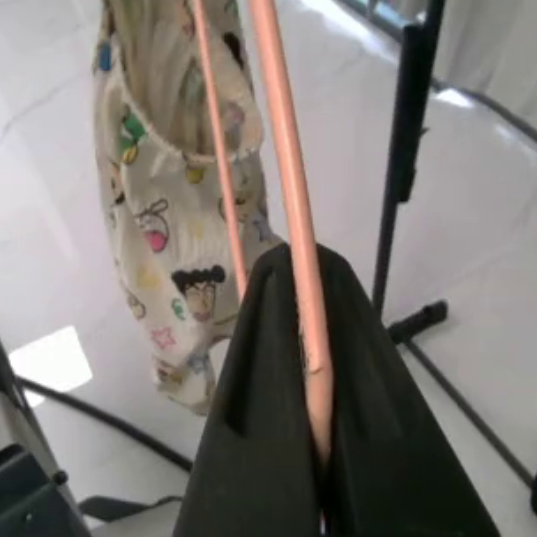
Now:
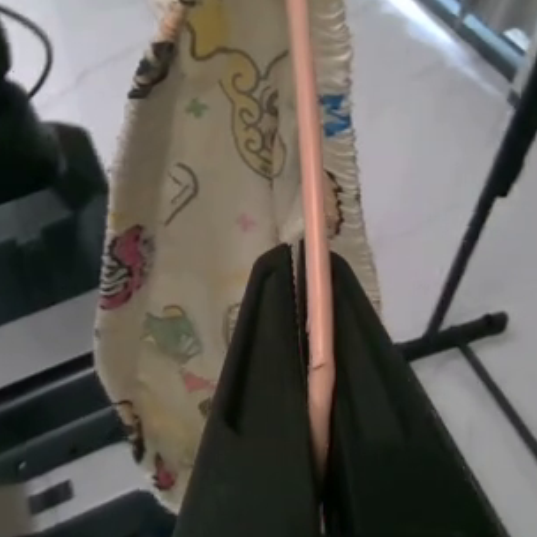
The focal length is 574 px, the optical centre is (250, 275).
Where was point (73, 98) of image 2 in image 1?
[4, 148]
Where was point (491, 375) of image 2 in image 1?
[438, 367]
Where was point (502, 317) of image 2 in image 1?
[441, 306]
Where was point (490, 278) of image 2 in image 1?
[424, 266]
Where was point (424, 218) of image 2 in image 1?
[359, 216]
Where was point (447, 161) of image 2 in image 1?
[375, 155]
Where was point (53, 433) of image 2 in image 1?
out of view
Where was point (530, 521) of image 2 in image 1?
[491, 504]
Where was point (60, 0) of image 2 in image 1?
out of view
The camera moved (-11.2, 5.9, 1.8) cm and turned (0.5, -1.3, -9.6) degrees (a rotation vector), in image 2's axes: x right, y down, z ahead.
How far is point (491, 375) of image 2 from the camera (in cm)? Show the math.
Same point in image 1: (438, 367)
Lens distortion: small
Corrected for the turn = (438, 367) rotated by (-0.5, 1.3, 9.6) degrees = (434, 404)
Disparity in x = 434 − 491 = -57 px
Pixels from centre = 434 − 250 = 184 px
Depth = (focal length × move right − pixels from centre × move ahead) ÷ disparity = (574 × (-11.2) − 184 × 1.8) ÷ (-57) = (-6428.8 − 331.2) ÷ (-57) = -6760 ÷ (-57) = 118.6 cm
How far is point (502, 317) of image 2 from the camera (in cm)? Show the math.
Same point in image 1: (441, 306)
Lens distortion: small
Corrected for the turn = (441, 306) rotated by (-0.5, 1.3, 9.6) degrees = (447, 344)
Disparity in x = 447 − 502 = -55 px
Pixels from centre = 447 − 250 = 197 px
Depth = (focal length × move right − pixels from centre × move ahead) ÷ disparity = (574 × (-11.2) − 197 × 1.8) ÷ (-55) = (-6428.8 − 354.6) ÷ (-55) = -6783.4 ÷ (-55) = 123.3 cm
